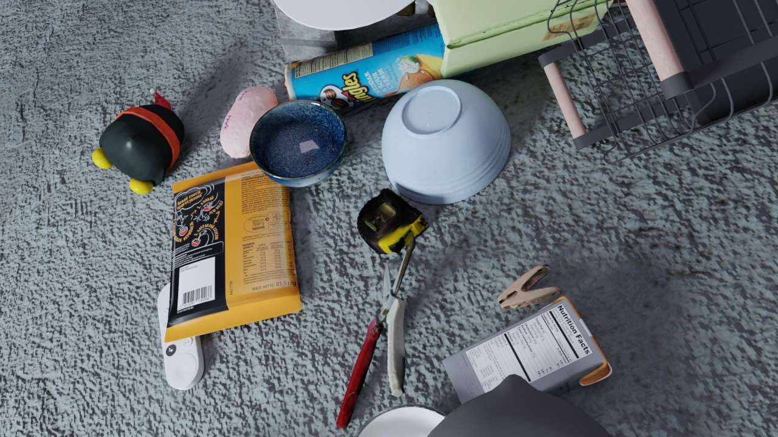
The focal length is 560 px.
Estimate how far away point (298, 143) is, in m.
0.644
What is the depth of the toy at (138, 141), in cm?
76.5
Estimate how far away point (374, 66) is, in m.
0.651
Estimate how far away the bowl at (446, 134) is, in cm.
61.8
